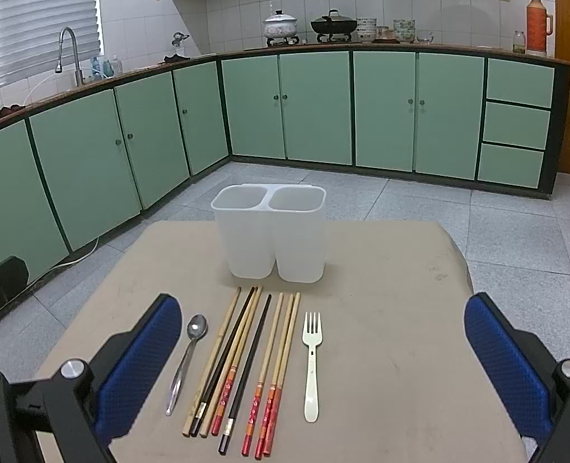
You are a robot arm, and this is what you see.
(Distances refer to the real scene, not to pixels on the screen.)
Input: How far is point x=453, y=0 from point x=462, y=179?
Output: I'd say 1.16 m.
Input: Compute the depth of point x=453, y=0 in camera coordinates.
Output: Depth: 1.60 m.
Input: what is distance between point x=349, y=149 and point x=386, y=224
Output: Approximately 1.47 m.
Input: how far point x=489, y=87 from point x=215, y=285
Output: Best guess: 1.62 m.
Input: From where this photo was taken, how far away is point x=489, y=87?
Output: Approximately 1.38 m.
